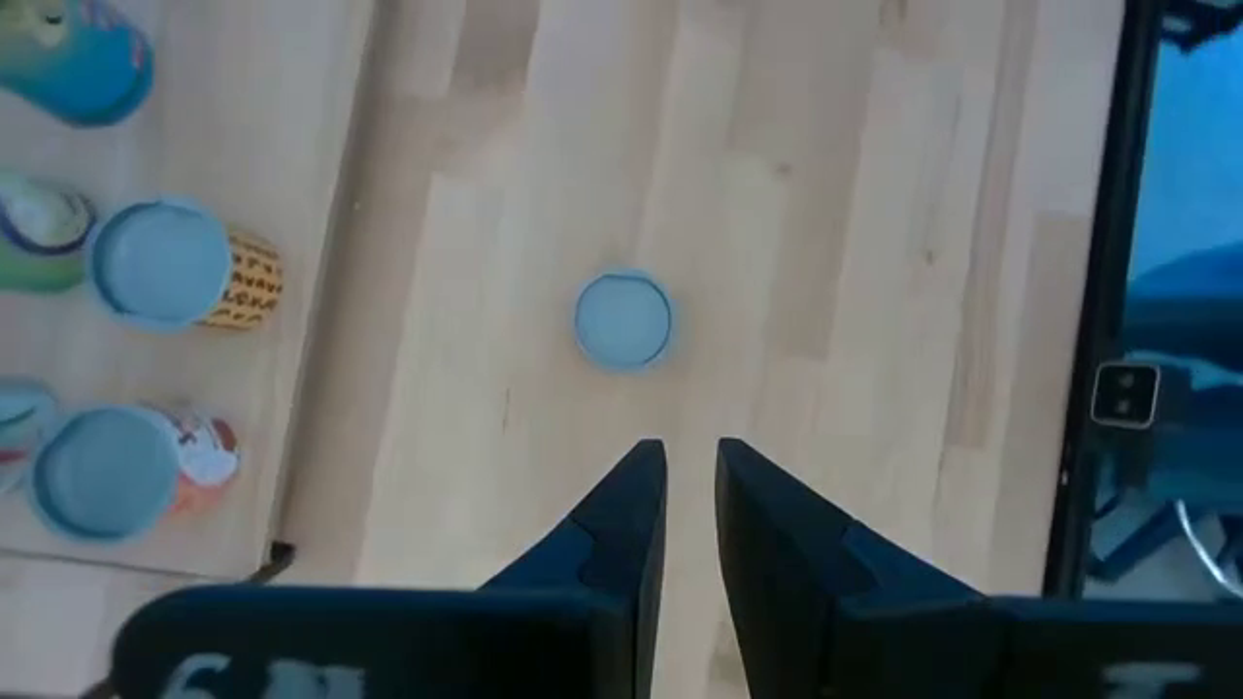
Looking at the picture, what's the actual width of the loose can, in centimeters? Roughly 6.2 centimeters
